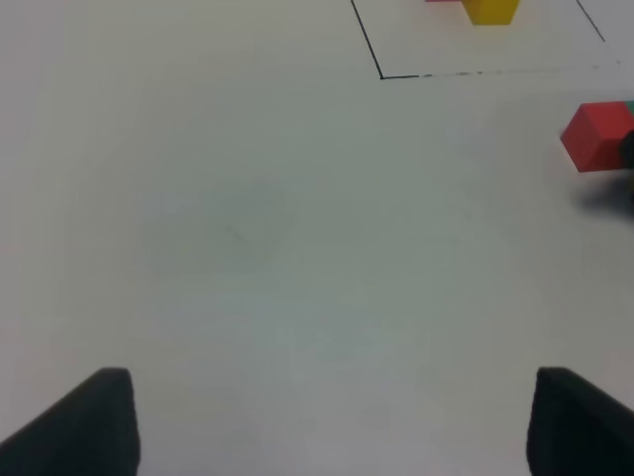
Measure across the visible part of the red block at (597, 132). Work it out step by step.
Real span ≈ 5.3 cm
Edge pixels: (596, 103), (600, 169)
Span in the image = √((600 - 596)² + (169 - 103)²) = 66 px
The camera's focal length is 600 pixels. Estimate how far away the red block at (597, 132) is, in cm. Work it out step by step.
Depth = focal length · real span / span in the image = 600 · 5.3 / 66 = 48.2 cm
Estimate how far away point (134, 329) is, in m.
0.38
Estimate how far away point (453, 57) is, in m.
0.56
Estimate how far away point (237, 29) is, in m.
0.55
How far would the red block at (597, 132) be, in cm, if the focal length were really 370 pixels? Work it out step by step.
Depth = focal length · real span / span in the image = 370 · 5.3 / 66 = 29.7 cm
